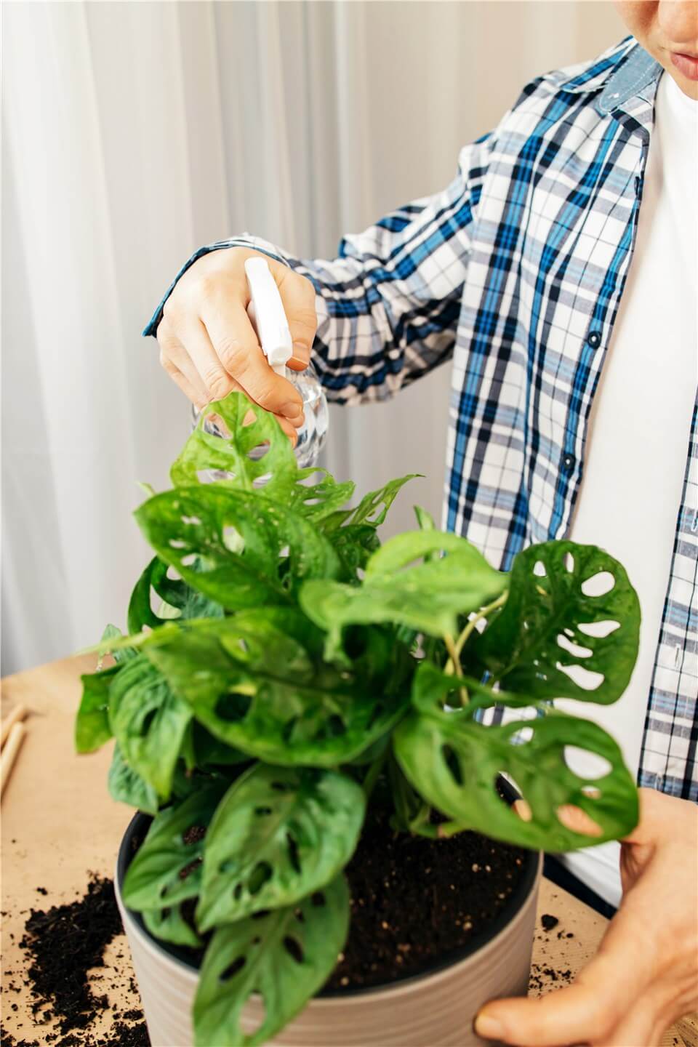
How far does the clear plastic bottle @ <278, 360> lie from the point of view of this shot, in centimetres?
90.4

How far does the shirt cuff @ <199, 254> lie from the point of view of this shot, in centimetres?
103.9

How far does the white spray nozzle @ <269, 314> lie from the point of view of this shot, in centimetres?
90.9

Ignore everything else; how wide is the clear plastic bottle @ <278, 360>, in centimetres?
7.7

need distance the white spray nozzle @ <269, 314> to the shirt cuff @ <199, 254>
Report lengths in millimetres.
156

